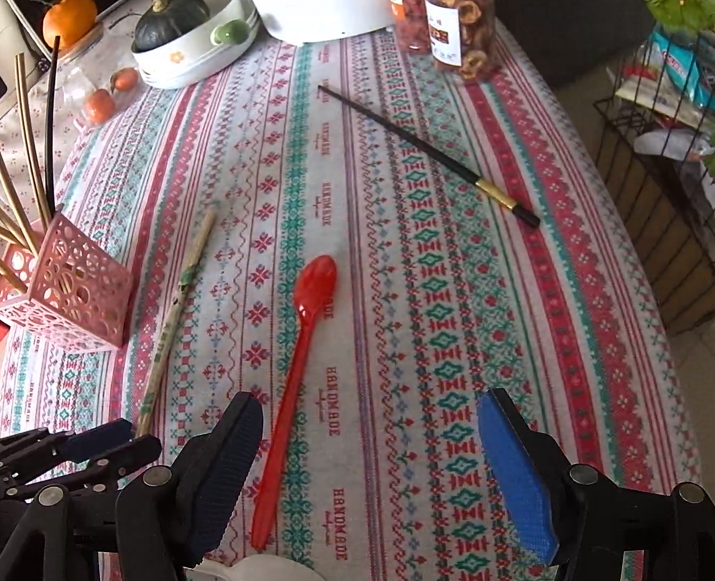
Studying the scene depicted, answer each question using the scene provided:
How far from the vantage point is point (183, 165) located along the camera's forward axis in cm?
34.8

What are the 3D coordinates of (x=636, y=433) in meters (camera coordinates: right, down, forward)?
(0.153, 0.079, 0.165)

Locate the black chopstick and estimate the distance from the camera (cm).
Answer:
(452, 163), 27.0 cm

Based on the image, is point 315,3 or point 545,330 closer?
point 545,330

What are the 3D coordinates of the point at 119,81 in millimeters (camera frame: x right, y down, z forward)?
(-360, -310, 445)

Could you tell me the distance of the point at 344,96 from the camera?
0.339 metres

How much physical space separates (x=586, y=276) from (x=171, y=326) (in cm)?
28.4

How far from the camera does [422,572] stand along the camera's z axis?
16.0 centimetres

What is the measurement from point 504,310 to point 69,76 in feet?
1.963

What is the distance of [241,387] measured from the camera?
0.236 metres

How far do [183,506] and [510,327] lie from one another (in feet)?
0.638

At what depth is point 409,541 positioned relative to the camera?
171 millimetres

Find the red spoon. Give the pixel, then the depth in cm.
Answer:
(294,377), 23.0 cm

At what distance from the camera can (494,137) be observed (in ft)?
0.916

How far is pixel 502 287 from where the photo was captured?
0.226 metres

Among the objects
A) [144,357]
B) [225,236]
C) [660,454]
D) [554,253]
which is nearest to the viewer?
[660,454]

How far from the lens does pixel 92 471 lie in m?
0.162

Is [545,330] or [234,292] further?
[234,292]

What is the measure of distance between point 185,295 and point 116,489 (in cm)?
15.4
